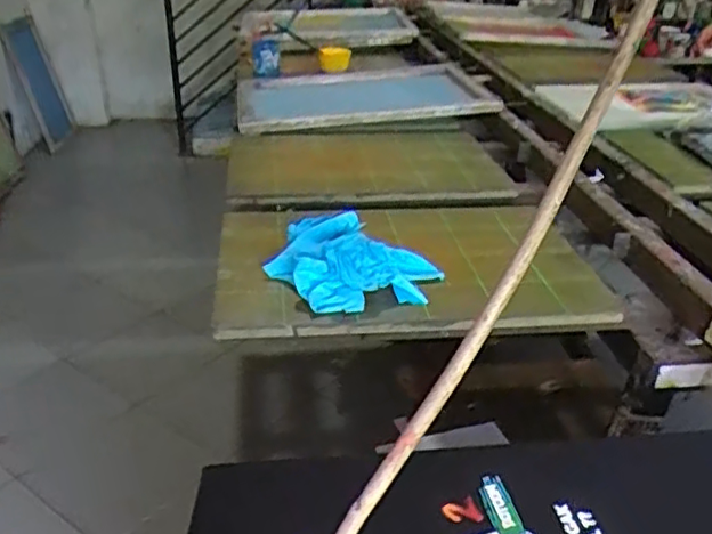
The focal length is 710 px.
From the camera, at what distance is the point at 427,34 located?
2336 millimetres

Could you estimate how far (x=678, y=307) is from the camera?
42.10 inches

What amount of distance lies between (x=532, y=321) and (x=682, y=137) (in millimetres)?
887

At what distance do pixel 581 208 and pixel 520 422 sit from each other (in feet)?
2.913

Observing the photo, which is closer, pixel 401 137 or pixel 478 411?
pixel 401 137

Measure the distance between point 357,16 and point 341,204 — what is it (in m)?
1.175

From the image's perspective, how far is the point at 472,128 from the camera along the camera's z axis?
1.771m

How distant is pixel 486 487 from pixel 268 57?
1.667 metres

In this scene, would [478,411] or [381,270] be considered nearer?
[381,270]

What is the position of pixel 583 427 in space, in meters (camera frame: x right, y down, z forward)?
(0.671, 0.473, 2.094)

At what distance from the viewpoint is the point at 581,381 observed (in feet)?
6.564

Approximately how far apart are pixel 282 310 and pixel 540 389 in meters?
1.157

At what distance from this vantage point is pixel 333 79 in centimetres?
218.3

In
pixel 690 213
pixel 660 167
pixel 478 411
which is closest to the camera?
pixel 690 213

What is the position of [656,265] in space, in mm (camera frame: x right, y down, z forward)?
(473, -3, 1118)

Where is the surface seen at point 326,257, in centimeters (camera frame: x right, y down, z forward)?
(-4.1, -1.4, 101.2)

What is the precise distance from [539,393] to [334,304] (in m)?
1.148

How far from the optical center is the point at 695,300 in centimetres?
105.1

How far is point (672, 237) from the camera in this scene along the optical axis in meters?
1.240

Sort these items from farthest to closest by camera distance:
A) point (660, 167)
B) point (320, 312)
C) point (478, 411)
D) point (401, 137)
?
point (478, 411), point (401, 137), point (660, 167), point (320, 312)

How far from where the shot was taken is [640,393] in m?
0.998

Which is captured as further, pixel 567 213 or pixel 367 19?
pixel 367 19

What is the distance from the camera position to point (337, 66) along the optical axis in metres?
2.217
